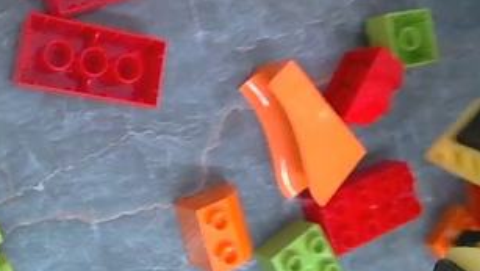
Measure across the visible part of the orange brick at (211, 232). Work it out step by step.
Actual size ≈ 3.0 cm
Endpoints: (184, 239), (246, 223)
Size in the image = √((246 − 184)² + (239 − 223)²) = 64 px
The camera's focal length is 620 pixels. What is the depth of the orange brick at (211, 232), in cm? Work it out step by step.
Distance = focal length × actual size ÷ size in the image = 620 × 3.0 ÷ 64 = 29.1 cm
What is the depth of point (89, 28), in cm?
27.2
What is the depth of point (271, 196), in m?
0.325
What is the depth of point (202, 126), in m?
0.313
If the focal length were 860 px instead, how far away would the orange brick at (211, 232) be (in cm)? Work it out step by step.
Distance = focal length × actual size ÷ size in the image = 860 × 3.0 ÷ 64 = 40.3 cm
